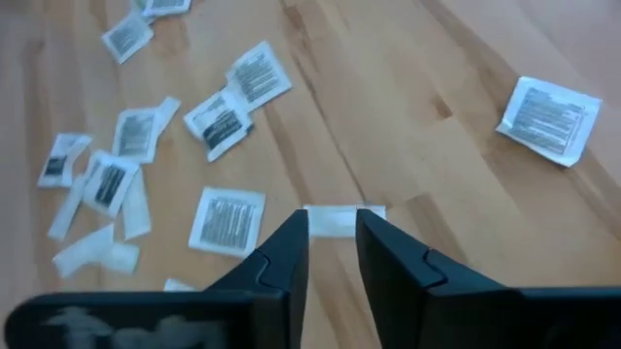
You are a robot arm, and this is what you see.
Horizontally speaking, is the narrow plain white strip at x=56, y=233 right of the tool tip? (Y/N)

N

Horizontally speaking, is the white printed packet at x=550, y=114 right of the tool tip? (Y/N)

Y

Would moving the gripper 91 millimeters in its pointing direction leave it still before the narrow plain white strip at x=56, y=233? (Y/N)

Y

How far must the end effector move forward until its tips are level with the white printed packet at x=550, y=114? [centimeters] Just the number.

11.9

